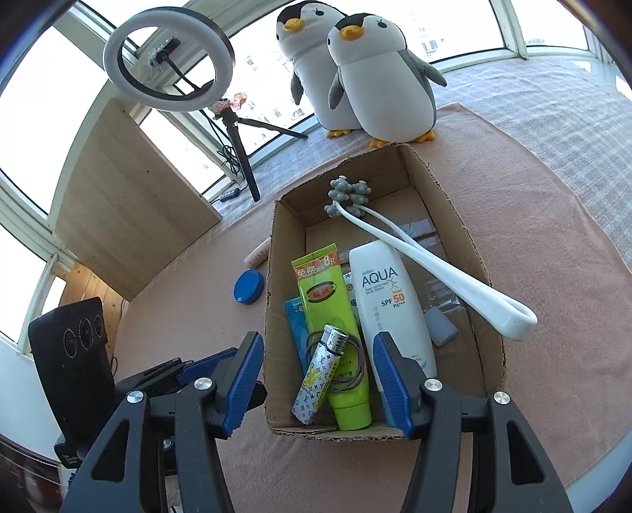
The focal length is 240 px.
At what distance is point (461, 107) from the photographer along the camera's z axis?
0.951ft

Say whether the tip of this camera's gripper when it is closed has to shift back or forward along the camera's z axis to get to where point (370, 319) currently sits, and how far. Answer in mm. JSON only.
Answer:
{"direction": "forward", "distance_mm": 42}

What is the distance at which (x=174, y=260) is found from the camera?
57.2 centimetres

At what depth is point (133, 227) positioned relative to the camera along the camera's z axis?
0.493 m

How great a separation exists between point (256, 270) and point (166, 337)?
279mm

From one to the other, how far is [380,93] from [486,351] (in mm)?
309

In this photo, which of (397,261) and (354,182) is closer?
(397,261)

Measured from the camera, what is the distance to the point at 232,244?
0.427 metres

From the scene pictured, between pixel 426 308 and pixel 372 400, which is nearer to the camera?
pixel 372 400

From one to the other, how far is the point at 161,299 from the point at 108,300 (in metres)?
0.444

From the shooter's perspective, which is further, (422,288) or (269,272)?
(269,272)

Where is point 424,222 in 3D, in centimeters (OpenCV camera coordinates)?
(11.1, -5.3, 23.4)

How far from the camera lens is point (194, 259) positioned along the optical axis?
0.497 metres

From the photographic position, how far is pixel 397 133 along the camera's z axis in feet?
0.964

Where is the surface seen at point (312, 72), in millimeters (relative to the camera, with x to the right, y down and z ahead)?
(-9, -347, 313)

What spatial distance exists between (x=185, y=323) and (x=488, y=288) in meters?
0.454

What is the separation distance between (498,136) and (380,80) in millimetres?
183

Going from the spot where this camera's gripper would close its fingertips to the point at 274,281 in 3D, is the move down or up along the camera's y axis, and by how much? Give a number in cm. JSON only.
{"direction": "up", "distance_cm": 3.0}

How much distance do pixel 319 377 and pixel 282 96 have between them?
1.840 ft

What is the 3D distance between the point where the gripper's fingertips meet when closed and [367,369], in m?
0.068

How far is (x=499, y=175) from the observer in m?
0.210

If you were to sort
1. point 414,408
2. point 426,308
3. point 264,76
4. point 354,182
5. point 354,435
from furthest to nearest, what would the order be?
point 264,76 > point 354,182 > point 426,308 > point 354,435 > point 414,408

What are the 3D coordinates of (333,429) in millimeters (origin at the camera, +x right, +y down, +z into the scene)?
(12, 121, 162)

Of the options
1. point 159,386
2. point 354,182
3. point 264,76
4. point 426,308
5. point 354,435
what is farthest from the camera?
point 264,76

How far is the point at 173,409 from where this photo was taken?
2.54 inches

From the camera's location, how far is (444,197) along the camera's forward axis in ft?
0.555

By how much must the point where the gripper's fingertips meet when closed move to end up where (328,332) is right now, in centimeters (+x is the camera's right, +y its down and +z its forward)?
(0.7, 0.7, 4.8)
